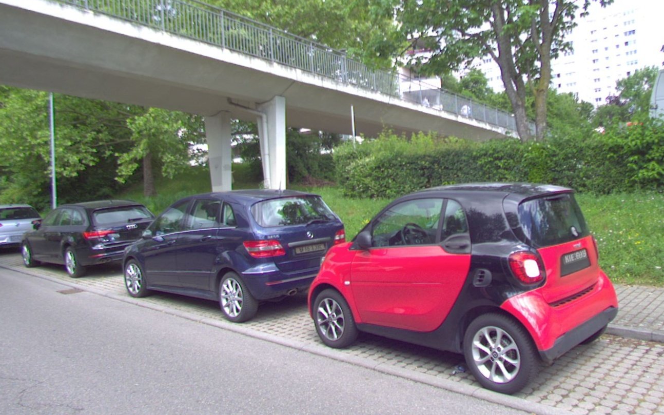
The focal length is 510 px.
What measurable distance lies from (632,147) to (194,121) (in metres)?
24.9

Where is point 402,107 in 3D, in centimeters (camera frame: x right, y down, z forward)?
(324, -447, 2336)

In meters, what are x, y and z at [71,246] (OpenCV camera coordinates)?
(-5.08, 0.74, 10.64)

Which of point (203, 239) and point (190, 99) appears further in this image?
point (190, 99)

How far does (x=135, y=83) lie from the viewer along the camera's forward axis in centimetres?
1694

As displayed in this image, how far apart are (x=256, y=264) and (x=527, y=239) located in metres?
3.32

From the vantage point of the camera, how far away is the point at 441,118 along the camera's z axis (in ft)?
87.0

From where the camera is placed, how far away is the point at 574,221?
389cm

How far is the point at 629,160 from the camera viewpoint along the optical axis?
9.00m

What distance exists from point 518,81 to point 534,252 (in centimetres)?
807

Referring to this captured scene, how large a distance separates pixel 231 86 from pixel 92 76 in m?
3.98

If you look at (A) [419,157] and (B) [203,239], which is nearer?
(B) [203,239]

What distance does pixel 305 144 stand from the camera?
1423 inches

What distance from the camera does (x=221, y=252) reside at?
6468 mm

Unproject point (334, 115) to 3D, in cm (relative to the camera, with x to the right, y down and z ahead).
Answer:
(14, -379, 2170)

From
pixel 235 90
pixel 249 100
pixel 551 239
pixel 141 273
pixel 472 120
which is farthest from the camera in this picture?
pixel 472 120

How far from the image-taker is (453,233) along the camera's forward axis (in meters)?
4.02

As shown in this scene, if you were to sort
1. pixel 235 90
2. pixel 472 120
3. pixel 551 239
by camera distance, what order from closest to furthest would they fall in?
pixel 551 239 → pixel 235 90 → pixel 472 120

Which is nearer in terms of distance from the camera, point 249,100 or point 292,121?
point 249,100

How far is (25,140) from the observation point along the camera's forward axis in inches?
1099

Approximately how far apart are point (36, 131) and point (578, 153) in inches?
1197

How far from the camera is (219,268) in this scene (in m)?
6.60

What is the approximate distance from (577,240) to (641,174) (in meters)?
6.40
